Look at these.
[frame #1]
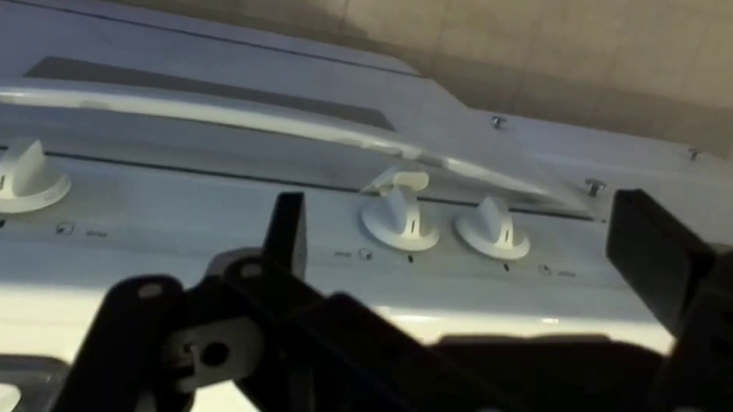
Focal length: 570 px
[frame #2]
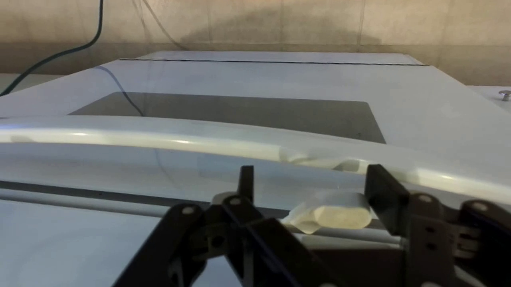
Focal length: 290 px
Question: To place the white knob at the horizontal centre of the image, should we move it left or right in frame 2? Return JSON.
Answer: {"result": "left"}

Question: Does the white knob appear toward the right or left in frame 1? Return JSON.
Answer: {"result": "left"}

